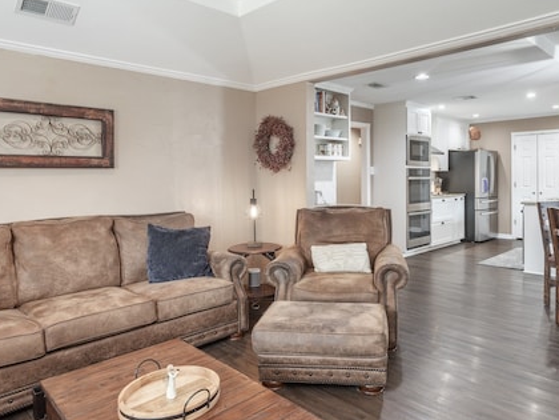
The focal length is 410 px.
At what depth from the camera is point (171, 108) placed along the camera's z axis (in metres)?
4.13

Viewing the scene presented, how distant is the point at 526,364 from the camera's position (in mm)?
2707

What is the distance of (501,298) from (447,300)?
0.58 m

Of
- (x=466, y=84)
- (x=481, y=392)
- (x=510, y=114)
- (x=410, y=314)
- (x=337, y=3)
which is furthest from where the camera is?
(x=510, y=114)

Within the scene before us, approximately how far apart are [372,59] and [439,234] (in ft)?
14.4

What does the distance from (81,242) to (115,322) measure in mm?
887

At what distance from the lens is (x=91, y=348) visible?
9.17 feet

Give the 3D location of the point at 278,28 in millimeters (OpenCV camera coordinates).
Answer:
(2, -1642, 3627)

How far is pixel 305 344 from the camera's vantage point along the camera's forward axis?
2483 millimetres

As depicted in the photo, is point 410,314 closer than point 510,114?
Yes

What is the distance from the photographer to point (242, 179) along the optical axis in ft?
15.5

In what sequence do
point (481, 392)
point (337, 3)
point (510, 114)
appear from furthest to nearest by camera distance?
point (510, 114)
point (337, 3)
point (481, 392)

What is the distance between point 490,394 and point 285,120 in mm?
3193

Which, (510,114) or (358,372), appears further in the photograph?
(510,114)

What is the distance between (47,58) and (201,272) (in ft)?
7.01

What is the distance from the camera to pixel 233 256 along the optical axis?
3558 mm

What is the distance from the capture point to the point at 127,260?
3590 millimetres

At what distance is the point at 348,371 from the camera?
2462 millimetres

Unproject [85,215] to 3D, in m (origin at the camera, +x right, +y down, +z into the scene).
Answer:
(-1.64, 0.03, 3.71)

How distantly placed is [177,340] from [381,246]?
73.7 inches

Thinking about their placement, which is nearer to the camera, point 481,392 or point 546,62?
point 481,392

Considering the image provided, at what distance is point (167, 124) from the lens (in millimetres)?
4121

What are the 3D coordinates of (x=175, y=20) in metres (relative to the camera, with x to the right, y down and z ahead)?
(-0.87, -1.61, 3.49)
